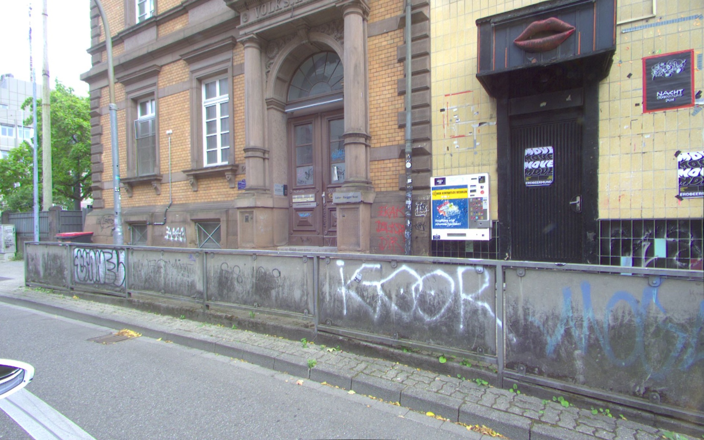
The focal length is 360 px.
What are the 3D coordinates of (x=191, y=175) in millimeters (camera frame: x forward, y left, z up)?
(9557, 4281, 1317)

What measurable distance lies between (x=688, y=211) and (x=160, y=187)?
11.5m

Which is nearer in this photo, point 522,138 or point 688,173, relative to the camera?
point 688,173

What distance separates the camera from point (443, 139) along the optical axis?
6.45m

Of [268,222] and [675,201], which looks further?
[268,222]

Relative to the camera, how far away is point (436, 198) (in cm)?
600

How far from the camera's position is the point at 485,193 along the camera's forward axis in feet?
18.5

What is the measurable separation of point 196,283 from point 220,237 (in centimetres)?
377

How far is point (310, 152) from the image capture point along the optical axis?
1000 cm

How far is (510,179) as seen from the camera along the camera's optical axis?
5.94m

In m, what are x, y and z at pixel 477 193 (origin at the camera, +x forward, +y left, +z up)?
(5.69, -1.98, 0.51)

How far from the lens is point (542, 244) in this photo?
5.85 meters

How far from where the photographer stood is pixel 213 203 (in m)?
9.28

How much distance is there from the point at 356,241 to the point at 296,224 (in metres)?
2.47

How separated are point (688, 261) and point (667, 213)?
0.66m

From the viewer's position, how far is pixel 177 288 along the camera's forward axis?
5.68 m

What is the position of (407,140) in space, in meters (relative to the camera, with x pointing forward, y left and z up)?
(6.45, -0.99, 1.48)

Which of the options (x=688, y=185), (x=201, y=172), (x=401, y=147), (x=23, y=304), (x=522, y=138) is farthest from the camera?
(x=201, y=172)

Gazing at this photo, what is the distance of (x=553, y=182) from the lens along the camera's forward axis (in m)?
5.76

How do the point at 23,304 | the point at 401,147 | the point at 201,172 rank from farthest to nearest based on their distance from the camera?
the point at 201,172, the point at 23,304, the point at 401,147

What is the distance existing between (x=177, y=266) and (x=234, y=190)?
3.64m

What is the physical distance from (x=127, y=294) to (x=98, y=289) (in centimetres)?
99

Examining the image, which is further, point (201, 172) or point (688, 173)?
point (201, 172)
